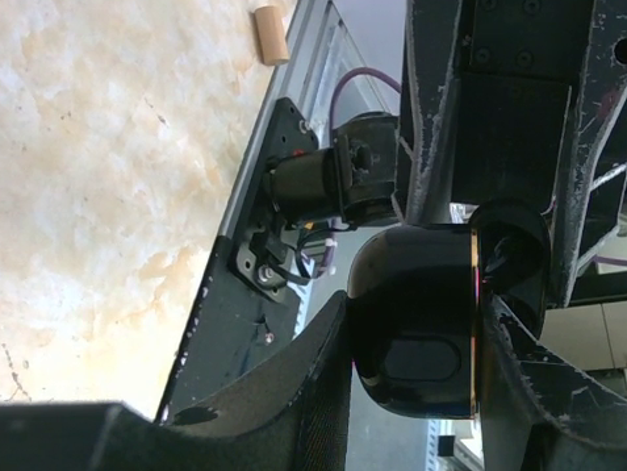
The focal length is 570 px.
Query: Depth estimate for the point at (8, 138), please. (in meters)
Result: roughly 0.33 meters
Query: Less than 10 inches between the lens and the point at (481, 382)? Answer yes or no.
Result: yes
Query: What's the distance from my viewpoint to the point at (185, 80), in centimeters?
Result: roughly 46 centimeters
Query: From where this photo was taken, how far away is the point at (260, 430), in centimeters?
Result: roughly 6 centimeters
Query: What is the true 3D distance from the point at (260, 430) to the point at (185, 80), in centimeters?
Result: roughly 43 centimeters
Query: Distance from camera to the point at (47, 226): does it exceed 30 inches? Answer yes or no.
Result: no
